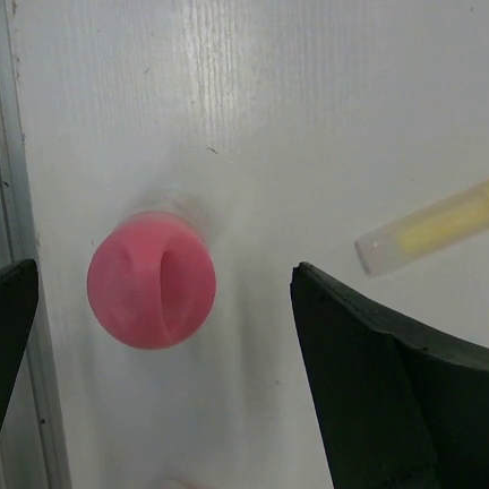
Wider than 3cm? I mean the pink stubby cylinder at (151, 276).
yes
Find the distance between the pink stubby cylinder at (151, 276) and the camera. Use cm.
13.0
